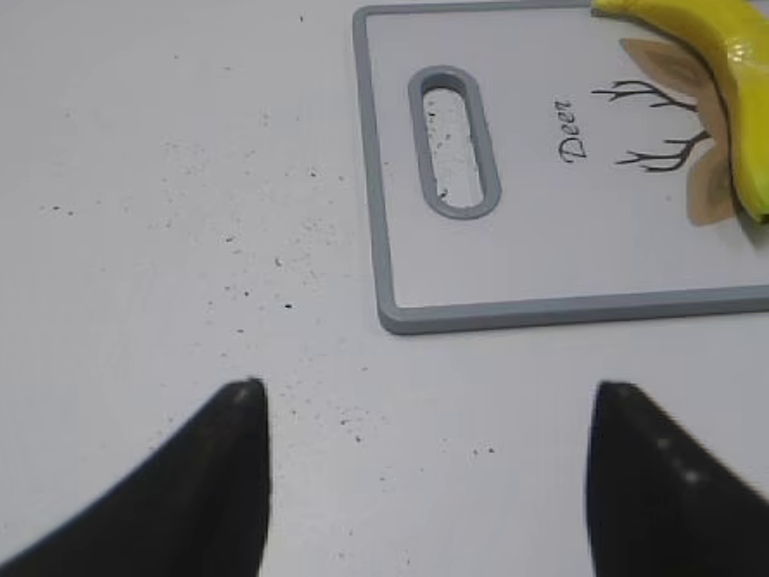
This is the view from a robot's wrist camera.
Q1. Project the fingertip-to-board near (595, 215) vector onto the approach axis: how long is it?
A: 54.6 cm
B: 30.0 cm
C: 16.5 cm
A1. B: 30.0 cm

